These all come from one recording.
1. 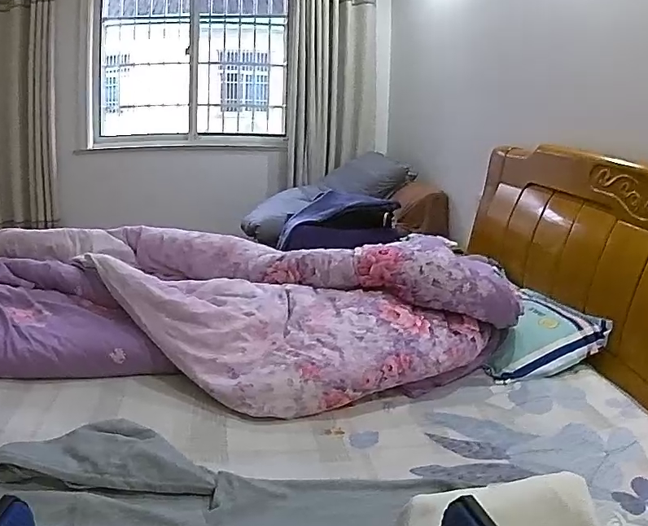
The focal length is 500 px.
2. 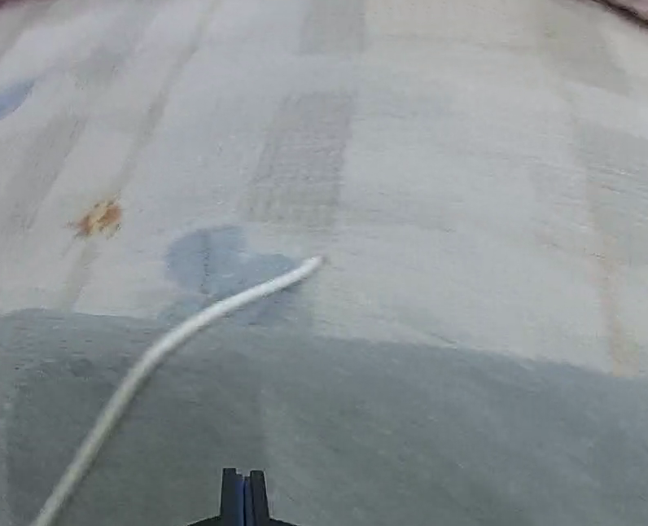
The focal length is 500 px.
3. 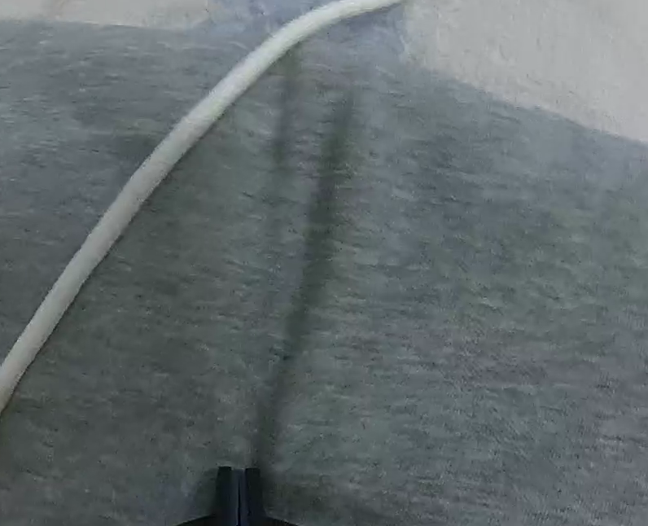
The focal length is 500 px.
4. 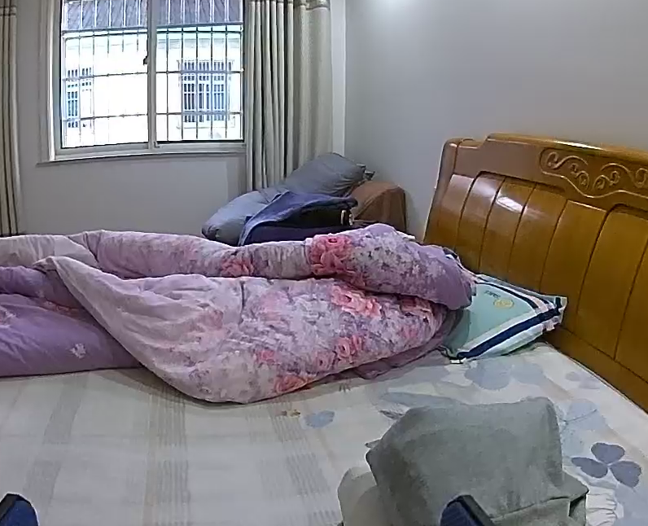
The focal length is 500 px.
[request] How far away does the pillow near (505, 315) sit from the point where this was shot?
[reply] 134 cm or so.
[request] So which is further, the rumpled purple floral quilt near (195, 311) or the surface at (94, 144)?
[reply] It's the surface at (94, 144).
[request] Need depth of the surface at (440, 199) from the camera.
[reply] Roughly 211 cm from the viewpoint.
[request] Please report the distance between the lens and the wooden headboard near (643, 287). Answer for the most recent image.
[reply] I'd estimate 104 cm.
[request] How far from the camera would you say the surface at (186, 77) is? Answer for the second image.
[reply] Roughly 40 cm.
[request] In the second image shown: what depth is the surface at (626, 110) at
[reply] About 31 cm from the camera.
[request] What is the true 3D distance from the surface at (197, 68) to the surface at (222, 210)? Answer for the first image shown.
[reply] 111 cm
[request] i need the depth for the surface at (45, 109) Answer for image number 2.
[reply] It's 40 cm away.
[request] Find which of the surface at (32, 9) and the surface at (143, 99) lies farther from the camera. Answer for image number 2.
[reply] It would be the surface at (32, 9).
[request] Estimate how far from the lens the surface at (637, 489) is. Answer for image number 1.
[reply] Close to 74 cm.
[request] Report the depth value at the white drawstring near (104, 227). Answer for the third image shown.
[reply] Roughly 11 cm from the viewpoint.
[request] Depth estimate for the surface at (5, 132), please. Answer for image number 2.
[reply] 40 cm or so.
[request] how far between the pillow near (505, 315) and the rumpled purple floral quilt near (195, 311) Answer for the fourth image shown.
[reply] It's about 84 cm.
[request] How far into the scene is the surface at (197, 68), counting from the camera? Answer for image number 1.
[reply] 344 cm.
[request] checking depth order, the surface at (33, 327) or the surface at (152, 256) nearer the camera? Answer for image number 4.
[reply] Going with the surface at (33, 327).
